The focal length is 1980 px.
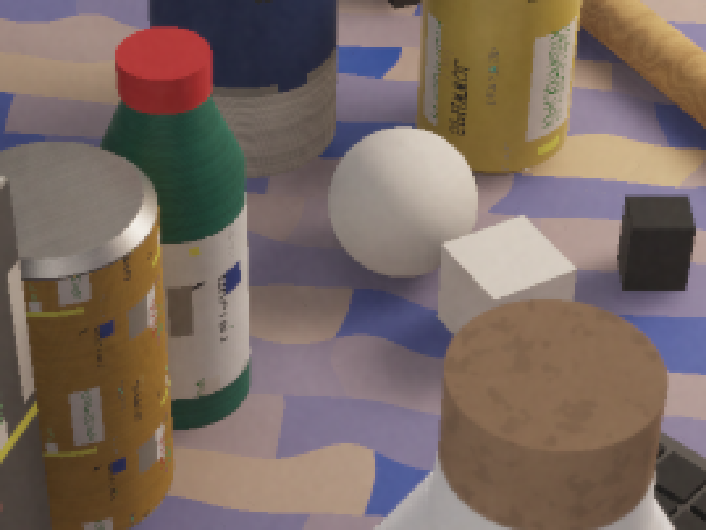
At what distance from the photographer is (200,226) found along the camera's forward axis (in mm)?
640

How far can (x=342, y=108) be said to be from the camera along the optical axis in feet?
2.778

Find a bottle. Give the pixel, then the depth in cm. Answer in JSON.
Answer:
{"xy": [192, 216], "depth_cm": 63.6}

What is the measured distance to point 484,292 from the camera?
70.3 cm

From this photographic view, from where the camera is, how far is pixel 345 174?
0.736m

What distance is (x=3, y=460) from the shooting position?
0.588 meters
